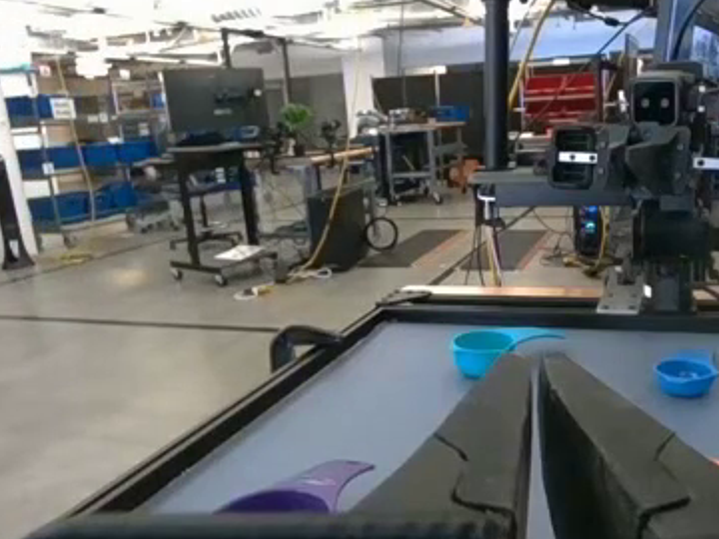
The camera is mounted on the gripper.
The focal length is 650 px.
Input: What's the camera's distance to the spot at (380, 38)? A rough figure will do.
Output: Roughly 585cm from the viewpoint.
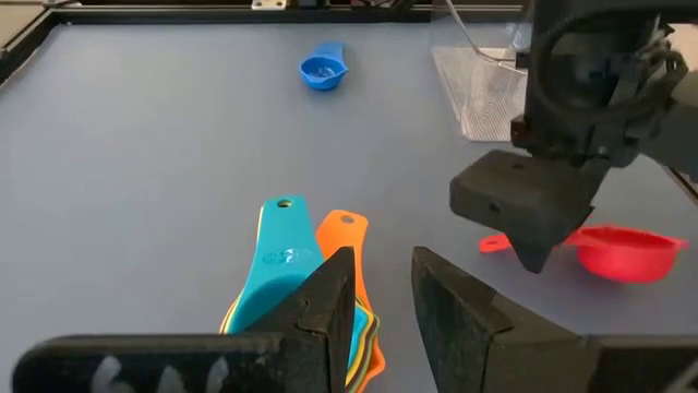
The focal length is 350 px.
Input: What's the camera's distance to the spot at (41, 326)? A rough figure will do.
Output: Roughly 24cm from the viewpoint.
